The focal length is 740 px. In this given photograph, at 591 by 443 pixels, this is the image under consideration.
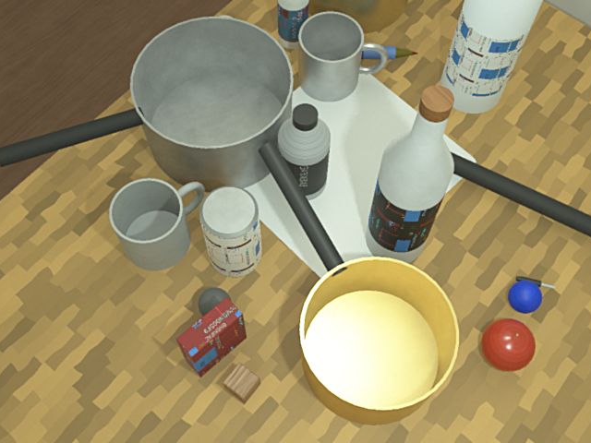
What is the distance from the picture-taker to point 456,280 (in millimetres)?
917

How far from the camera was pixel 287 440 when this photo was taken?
2.719ft

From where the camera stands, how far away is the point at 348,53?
3.444 feet

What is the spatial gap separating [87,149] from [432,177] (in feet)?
1.612

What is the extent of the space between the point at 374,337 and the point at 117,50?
4.619ft

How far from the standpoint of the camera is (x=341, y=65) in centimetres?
96.3

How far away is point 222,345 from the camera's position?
831mm

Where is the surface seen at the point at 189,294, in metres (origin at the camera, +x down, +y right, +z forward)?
(0.090, -0.130, 0.905)

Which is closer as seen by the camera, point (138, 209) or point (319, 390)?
point (319, 390)

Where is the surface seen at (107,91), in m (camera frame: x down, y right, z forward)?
(-0.342, -0.496, 1.950)

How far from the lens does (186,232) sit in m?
0.899

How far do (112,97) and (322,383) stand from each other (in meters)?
1.377

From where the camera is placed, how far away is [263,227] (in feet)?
3.106

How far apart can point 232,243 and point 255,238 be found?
36 mm

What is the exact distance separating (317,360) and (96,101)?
4.239 ft

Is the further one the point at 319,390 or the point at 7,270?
the point at 7,270

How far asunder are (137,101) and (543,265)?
0.549 meters

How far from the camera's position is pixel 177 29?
37.39 inches

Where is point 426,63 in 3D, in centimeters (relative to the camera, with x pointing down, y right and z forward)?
(-22.9, 18.9, 106.6)

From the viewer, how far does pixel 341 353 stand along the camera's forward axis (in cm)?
87.0
